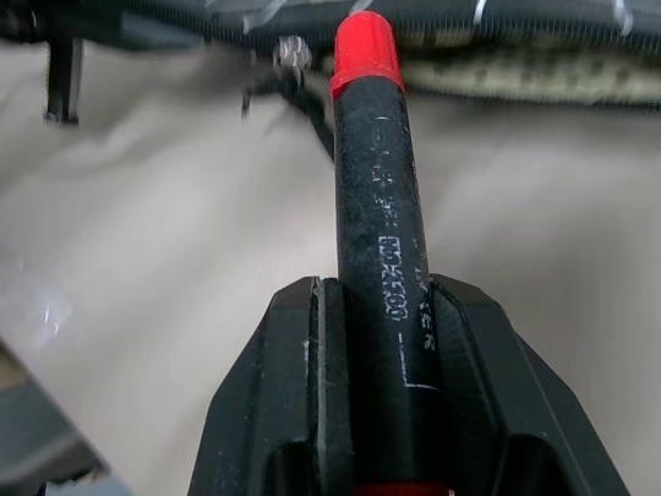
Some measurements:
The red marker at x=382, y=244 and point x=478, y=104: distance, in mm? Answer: Approximately 136 millimeters.
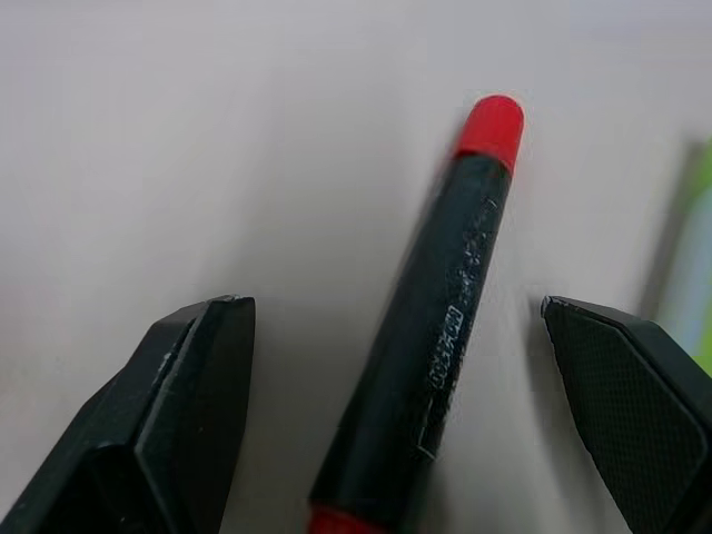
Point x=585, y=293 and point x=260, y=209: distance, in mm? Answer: Approximately 84 millimeters.
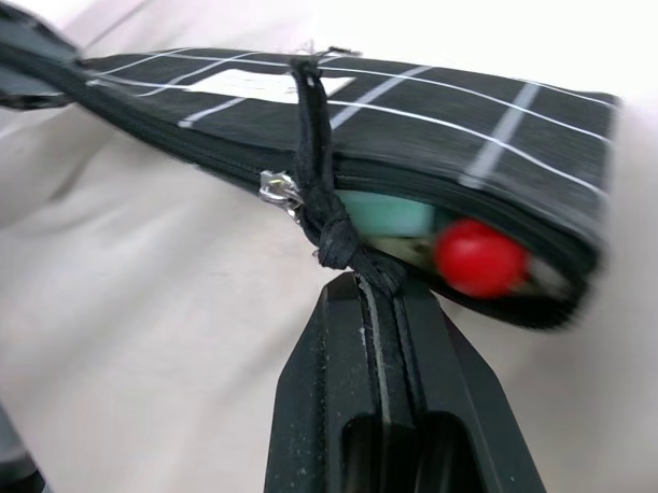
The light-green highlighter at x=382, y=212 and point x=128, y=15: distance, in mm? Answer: Approximately 308 millimeters.
